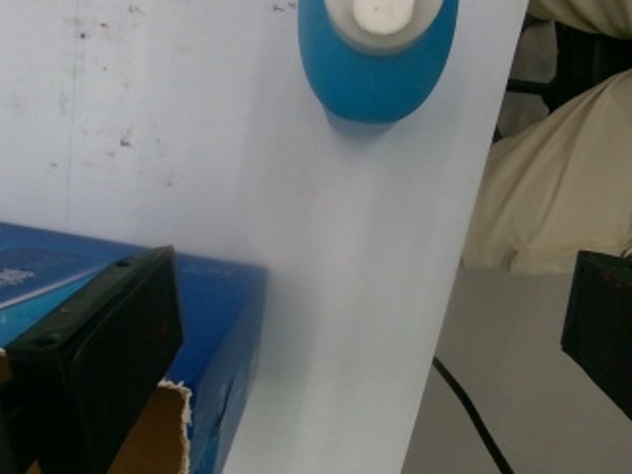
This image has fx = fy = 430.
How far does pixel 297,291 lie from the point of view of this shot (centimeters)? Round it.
About 33 cm from the camera.

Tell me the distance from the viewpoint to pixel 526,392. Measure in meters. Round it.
Close to 1.02 m.

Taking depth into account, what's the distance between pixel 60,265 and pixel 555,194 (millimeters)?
Somewhere around 423 mm.

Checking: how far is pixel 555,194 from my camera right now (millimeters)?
It's 411 mm away.

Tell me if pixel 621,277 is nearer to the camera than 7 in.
yep

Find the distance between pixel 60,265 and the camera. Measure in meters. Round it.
That's 0.27 m.

